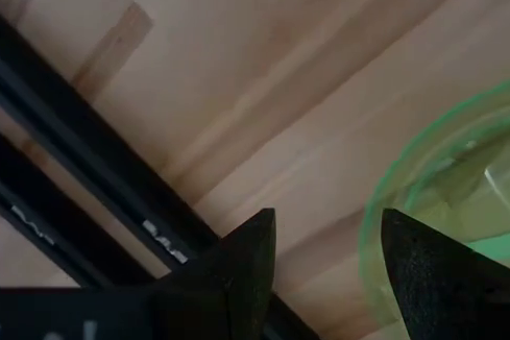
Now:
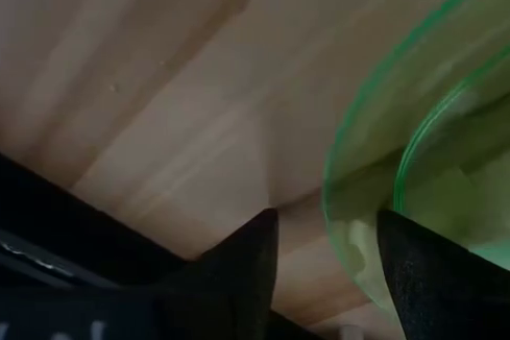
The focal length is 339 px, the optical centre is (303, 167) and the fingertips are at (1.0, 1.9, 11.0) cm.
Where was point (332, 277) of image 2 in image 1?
[361, 294]
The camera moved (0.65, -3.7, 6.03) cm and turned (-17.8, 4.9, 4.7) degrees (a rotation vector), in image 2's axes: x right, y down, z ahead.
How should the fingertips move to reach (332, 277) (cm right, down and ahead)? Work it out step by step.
In image 1: (361, 294)
Lens distortion: small
Corrected for the turn = (361, 294) rotated by (17.8, -4.9, -4.7) degrees = (334, 179)
Parallax in y = 179 - 277 = -98 px
Pixels from centre = 179 - 167 = 12 px
Depth = (focal length × move down - pixels from centre × move ahead) / parallax = (339 × (-3.7) - 12 × 6.03) / (-98) = (-1254.3 - 72.36) / (-98) = -1326.66 / (-98) = 13.5 cm
Right of the camera = (x - centre x) × depth / focal length = (332 - 303) × 13.5 / 339 = 1.2 cm
Down from the camera = (y - centre y) × depth / focal length = (277 - 167) × 13.5 / 339 = 4.4 cm
From the fingertips = (right, down, depth) - fingertips = (1.2, 4.4, 13.5) - (1.0, 1.9, 11.0) = (0.2, 2.5, 2.5) cm
If I closed now, would that point be between the fingertips? no
